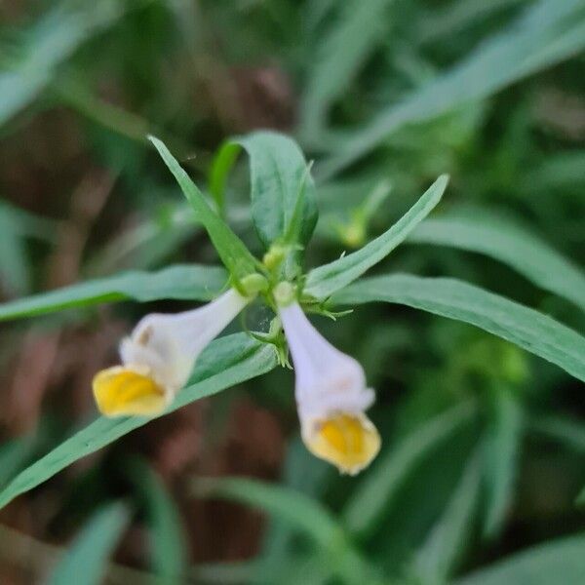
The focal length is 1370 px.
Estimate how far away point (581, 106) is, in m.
0.227
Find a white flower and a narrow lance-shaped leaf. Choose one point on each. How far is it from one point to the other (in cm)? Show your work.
White flower: pixel (330, 396), depth ~ 10.5 cm
Narrow lance-shaped leaf: pixel (501, 458), depth ~ 18.3 cm
Difference in the image plane ~ 2.9 cm
Depth difference = 18.3 - 10.5 = 7.8 cm
Total distance = sqrt(difference in the image plane**2 + depth difference**2) = sqrt(2.9**2 + 7.8**2) = 8.3 cm
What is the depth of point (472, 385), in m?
0.209
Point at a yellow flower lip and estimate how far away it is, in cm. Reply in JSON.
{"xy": [344, 442], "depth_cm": 10.5}
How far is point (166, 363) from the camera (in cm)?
10.9
